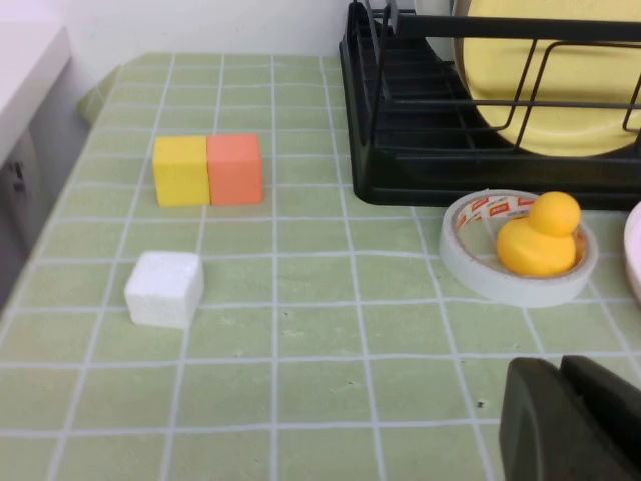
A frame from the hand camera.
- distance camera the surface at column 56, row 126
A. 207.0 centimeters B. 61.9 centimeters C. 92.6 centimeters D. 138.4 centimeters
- B
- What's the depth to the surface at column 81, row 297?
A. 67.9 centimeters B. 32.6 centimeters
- B
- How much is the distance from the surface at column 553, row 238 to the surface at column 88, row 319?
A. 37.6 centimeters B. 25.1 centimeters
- B
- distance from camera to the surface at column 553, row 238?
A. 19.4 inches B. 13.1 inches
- B
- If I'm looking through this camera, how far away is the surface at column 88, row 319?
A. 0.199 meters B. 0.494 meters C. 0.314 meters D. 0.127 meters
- C
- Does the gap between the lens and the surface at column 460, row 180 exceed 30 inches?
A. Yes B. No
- B
